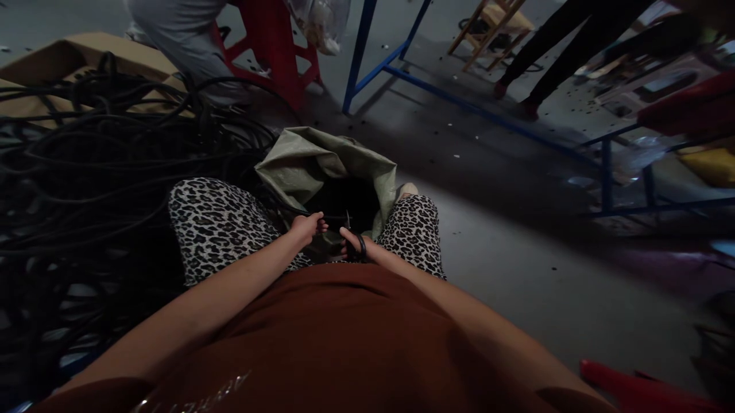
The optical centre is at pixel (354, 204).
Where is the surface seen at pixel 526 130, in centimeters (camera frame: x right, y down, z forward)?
(123.1, -70.6, 129.8)

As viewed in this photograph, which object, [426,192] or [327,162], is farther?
[426,192]

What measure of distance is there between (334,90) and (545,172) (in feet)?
5.005

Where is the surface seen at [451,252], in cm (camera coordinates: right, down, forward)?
(47.8, 31.4, 90.1)

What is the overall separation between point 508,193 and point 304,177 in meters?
1.199

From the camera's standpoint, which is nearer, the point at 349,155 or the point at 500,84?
the point at 349,155

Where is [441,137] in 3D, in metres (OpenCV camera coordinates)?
(0.534, -0.553, 1.121)

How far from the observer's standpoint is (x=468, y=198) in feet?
3.354

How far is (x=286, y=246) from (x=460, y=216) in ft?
3.095

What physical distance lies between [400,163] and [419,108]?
0.589 meters

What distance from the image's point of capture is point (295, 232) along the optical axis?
36.1 cm

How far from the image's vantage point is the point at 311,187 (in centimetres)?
60.5

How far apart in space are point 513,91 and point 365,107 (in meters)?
1.161

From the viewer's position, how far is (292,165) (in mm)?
524

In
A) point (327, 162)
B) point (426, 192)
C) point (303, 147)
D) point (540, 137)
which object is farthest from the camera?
point (540, 137)

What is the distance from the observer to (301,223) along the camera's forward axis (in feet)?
1.254

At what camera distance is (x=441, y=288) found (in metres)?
0.272

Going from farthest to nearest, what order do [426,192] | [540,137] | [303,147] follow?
[540,137] > [426,192] > [303,147]

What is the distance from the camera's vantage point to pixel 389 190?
0.555m

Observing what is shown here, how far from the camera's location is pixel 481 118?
124.7cm

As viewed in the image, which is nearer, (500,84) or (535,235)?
(535,235)

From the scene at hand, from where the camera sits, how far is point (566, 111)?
4.779ft

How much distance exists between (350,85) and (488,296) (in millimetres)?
1478
